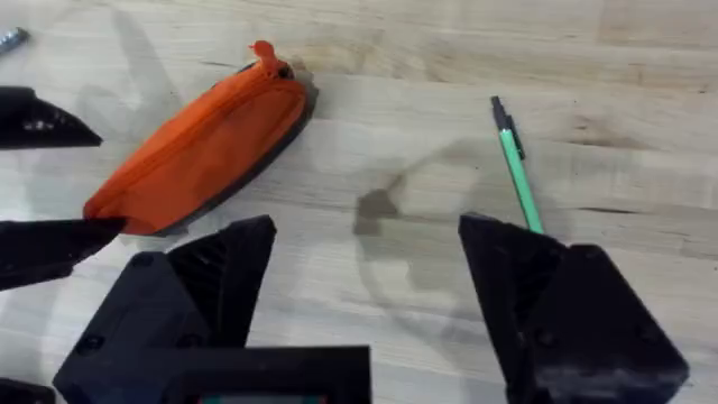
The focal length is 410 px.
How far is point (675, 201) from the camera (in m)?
0.369
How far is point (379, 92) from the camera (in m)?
0.401
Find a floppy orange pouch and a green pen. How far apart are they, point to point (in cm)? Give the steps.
Floppy orange pouch: pixel (215, 145), depth ≈ 35.1 cm
Green pen: pixel (512, 147), depth ≈ 37.8 cm
Gap across the image ≈ 26.3 cm
Depth gap = 37.8 − 35.1 = 2.7 cm
Straight-line distance = √(gap across the image² + depth gap²) = √(26.3² + 2.7²) = 26.4 cm
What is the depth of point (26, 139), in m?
0.325
